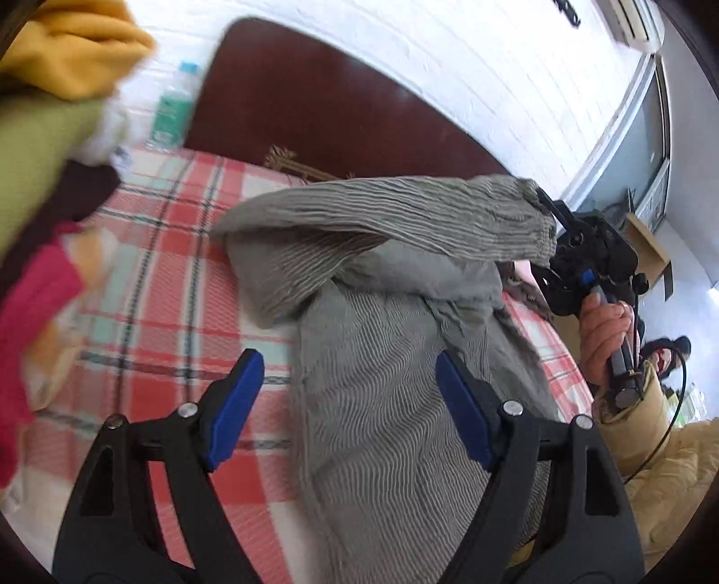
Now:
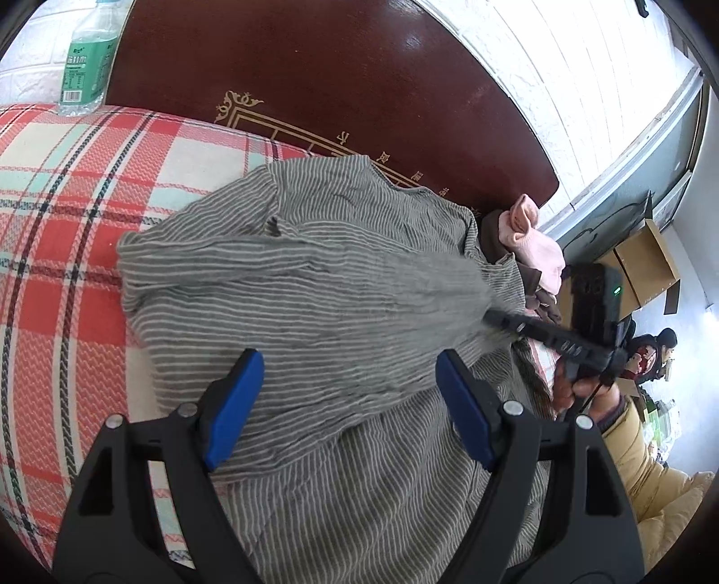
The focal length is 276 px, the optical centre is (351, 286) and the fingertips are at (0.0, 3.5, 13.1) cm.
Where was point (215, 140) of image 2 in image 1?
[269, 177]
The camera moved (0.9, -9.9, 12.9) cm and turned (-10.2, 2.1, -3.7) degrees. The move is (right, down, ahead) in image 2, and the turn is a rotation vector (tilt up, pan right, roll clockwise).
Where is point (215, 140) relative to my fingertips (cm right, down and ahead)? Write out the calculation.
Same point in image 1: (269, 177)
Lens distortion: too large to triangulate
Depth ~ 22.2 cm
Right of the camera ~ -13.5 cm
Down from the camera ~ -14.5 cm
Offset = (right, down, depth) - fingertips = (-13.5, -14.5, 22.2) - (0.0, 3.5, 13.1) = (-13.5, -18.0, 9.1) cm
Would the fingertips close on that exact spot? no
